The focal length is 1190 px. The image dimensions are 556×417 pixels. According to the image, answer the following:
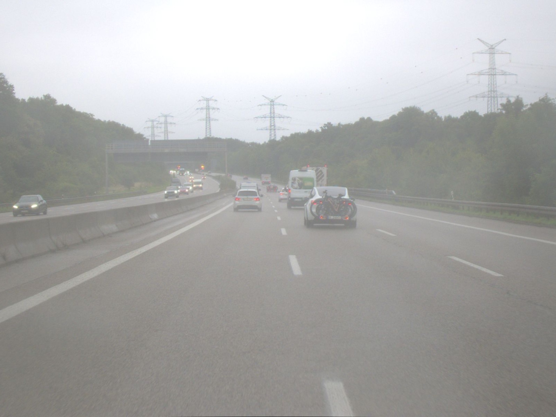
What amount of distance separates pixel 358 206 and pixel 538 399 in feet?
113

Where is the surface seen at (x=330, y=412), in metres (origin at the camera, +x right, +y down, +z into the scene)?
(0.36, 1.39, 8.20)

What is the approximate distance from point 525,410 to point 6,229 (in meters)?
16.4

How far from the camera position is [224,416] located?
319 inches

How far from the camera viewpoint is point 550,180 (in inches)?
2631

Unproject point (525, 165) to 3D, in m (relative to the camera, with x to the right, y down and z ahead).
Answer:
(15.67, -2.72, 75.42)

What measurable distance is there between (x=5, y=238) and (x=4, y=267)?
3.82 ft

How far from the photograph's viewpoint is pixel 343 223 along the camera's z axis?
42.9 metres

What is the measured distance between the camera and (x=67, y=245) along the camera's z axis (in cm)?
2873

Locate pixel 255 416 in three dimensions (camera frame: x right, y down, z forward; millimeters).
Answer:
(-154, 1406, 8122)

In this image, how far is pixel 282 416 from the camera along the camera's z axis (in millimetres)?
8144

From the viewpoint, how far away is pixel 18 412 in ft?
26.5

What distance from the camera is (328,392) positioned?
907 centimetres

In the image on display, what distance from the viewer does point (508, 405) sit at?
28.2 ft

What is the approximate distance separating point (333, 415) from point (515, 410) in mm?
1276

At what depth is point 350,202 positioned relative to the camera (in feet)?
143

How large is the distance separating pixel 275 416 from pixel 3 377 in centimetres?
272

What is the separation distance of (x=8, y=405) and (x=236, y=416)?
1.68 m
